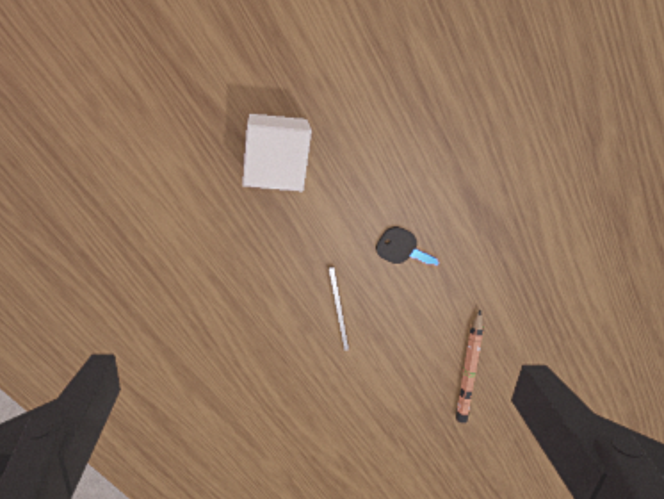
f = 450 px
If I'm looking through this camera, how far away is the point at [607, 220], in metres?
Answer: Approximately 0.334 metres.
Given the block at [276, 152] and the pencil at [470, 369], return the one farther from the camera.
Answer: It's the pencil.
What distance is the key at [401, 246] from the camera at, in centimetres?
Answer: Depth: 31.9 centimetres.
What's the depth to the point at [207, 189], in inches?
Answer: It's 11.2 inches away.
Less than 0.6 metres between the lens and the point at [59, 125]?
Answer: Yep
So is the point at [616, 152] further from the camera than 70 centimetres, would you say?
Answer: Nope
